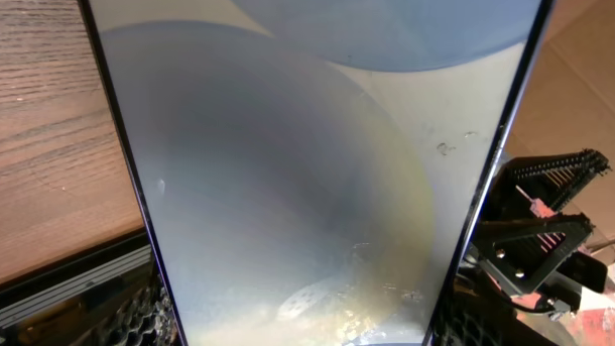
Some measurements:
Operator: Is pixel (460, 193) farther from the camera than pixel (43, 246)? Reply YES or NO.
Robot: NO
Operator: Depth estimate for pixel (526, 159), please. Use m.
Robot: Pixel (526, 159) sits about 0.337m away.
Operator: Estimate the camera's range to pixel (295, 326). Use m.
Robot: Estimated at 0.095m.
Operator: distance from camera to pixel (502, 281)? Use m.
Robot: The camera is 0.268m from pixel (502, 281).
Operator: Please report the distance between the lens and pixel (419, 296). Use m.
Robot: About 0.083m.
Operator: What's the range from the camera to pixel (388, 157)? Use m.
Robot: That's 0.067m.
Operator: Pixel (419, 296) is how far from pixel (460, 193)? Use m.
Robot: They're about 0.031m apart.
